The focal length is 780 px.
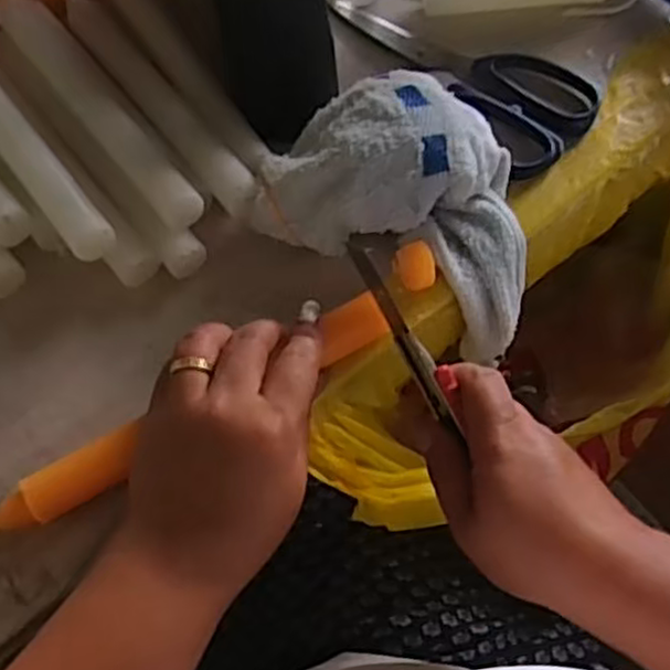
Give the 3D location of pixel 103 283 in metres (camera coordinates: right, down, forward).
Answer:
(-0.121, -0.026, 0.415)

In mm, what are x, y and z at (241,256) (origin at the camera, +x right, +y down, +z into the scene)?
(-50, -40, 423)

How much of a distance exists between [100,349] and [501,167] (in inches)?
9.06

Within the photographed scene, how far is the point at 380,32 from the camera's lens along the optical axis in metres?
0.49

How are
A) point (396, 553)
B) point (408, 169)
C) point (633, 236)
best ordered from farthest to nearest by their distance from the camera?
1. point (633, 236)
2. point (396, 553)
3. point (408, 169)

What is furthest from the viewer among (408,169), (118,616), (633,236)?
(633,236)

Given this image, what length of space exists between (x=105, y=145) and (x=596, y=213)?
27.2 cm

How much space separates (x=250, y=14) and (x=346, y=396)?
20.9cm

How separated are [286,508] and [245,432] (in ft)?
0.13

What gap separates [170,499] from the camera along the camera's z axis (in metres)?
0.31

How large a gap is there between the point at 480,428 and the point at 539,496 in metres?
0.04

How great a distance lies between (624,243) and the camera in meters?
0.55

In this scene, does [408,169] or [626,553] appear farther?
[408,169]

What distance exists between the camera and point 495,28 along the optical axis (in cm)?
50.1

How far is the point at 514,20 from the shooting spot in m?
0.50

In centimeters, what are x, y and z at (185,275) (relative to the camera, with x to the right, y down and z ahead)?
(-7.8, -3.0, 41.4)

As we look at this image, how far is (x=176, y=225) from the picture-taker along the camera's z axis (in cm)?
40.4

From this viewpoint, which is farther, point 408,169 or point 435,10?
point 435,10

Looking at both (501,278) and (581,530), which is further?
(501,278)

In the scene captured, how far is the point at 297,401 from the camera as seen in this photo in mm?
328

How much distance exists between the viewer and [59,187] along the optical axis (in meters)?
0.41

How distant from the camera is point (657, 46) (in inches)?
18.85

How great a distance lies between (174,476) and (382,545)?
21.5 centimetres
